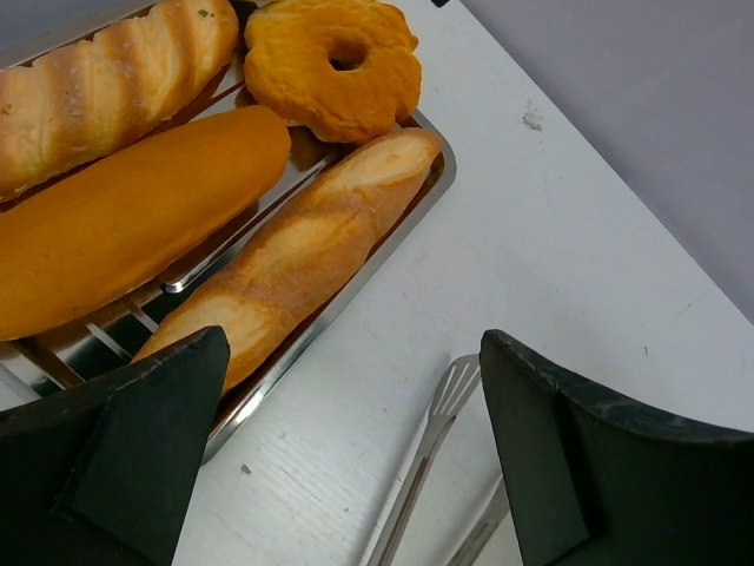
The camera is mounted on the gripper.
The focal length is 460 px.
If the photo were flipped vertically, which side would the silver tray at (48, 362) be on, right or left?
left

A person stands in front of the camera, facing it. Which of their hands, right or left, is nearer to the silver tray at (48, 362)?
right

